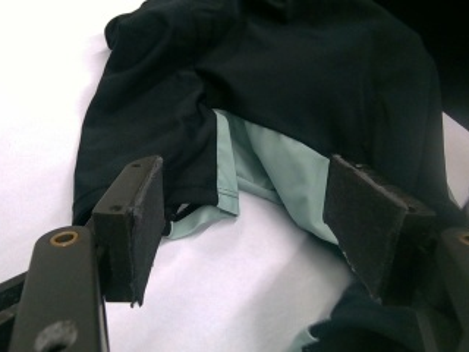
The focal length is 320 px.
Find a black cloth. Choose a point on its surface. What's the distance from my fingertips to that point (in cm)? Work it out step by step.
Where the fingertips would meet: pixel (240, 181), depth ~ 11.2 cm
Black cloth: pixel (317, 68), depth ~ 23.0 cm
Forward = object depth - fingertip depth = 23.0 - 11.2 = 11.8 cm
Right of the fingertips ~ 6.6 cm
Down from the fingertips ~ -8.0 cm
Distance = sqrt(forward**2 + right**2 + down**2) = sqrt(11.8**2 + 6.6**2 + (-8.0)**2) = 15.7 cm
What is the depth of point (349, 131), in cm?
22.8
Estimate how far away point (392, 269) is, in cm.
7.4
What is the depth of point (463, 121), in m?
0.44
